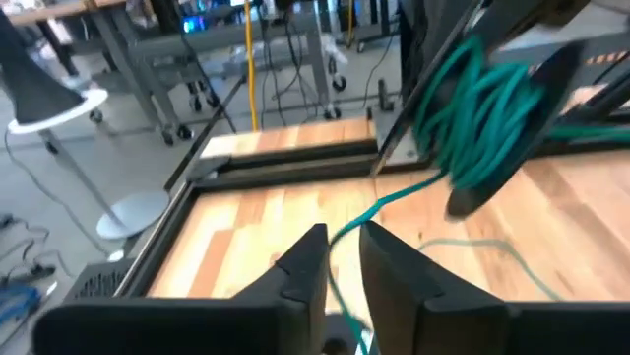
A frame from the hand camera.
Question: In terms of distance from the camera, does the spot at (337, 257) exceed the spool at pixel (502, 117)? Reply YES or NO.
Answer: YES

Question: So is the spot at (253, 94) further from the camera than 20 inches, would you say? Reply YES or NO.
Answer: YES

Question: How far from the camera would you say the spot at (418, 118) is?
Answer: approximately 13 centimetres

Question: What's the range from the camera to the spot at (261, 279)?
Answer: approximately 7 centimetres

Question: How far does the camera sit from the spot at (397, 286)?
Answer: approximately 7 centimetres

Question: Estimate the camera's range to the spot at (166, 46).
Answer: approximately 197 centimetres

